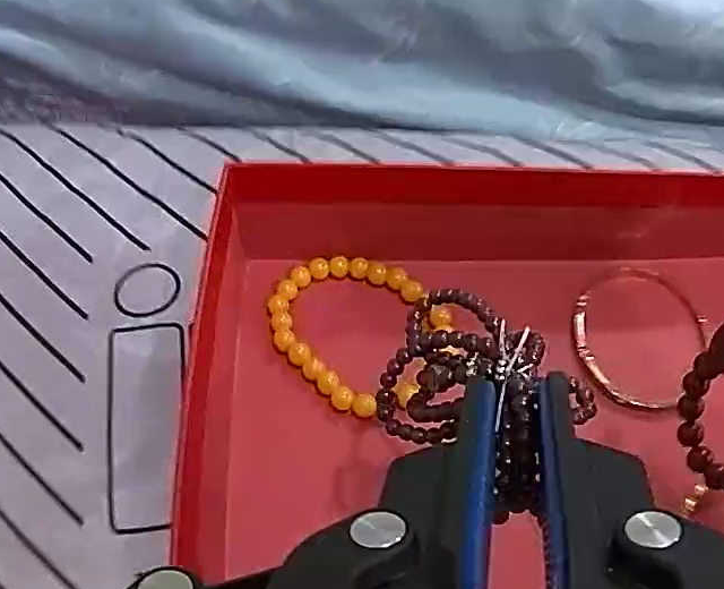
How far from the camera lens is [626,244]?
0.251 metres

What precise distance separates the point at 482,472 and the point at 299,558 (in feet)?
0.096

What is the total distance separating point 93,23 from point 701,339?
0.336 meters

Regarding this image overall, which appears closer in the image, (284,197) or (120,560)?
(120,560)

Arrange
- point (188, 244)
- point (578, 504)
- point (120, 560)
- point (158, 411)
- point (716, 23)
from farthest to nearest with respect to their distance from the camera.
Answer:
point (716, 23) → point (188, 244) → point (158, 411) → point (120, 560) → point (578, 504)

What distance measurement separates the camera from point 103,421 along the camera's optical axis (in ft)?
0.732

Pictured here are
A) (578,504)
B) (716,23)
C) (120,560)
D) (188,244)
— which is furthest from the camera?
(716,23)

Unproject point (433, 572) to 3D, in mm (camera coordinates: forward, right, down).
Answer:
(79, 7, 34)

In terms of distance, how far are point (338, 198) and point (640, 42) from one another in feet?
0.730

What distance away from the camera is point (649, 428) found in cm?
21.9

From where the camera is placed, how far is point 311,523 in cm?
20.3

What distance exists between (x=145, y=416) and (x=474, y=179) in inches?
5.37

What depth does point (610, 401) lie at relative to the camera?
22.6 cm

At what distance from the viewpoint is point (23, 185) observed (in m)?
0.284

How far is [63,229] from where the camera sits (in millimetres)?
270

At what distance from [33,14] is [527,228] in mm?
293

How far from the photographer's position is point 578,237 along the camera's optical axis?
0.813ft

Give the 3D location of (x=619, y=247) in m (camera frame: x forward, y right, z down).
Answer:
(0.253, 0.098, -0.017)

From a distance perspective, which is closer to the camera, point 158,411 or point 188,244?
point 158,411

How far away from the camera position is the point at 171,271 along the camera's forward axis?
26.0cm

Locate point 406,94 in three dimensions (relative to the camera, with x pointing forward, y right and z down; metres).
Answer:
(0.375, 0.023, -0.110)

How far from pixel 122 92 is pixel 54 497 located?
0.246m

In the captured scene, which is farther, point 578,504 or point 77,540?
point 77,540
